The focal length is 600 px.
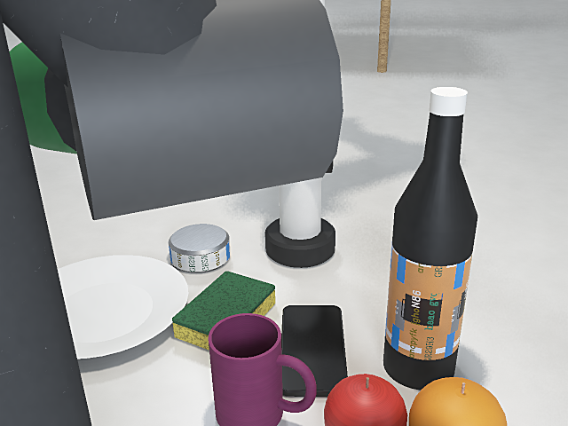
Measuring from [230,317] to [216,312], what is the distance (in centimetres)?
11.9

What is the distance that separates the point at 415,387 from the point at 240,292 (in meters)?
0.233

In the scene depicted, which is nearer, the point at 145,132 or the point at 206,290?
the point at 145,132

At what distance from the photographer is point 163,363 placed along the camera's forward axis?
653 mm

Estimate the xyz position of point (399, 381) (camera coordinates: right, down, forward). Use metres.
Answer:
(0.120, 0.174, 0.617)

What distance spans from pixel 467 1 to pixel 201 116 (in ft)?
10.116

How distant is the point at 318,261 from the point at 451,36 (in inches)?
65.49

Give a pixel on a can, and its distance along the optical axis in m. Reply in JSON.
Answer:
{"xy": [199, 248], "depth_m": 0.804}

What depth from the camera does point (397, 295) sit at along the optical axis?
0.580 m

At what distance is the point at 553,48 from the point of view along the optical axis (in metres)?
2.003

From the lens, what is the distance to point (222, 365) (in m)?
0.527

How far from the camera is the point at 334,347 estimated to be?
2.163 feet

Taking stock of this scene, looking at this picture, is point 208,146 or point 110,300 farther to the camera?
point 110,300

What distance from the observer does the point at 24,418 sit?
226 mm

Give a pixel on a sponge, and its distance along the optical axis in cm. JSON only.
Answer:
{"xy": [222, 305], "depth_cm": 69.8}

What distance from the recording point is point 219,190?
26.3cm

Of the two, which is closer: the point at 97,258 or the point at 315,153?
the point at 315,153

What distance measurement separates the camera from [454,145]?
20.21 inches

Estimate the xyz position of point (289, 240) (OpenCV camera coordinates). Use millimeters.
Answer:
(8, 37, 819)
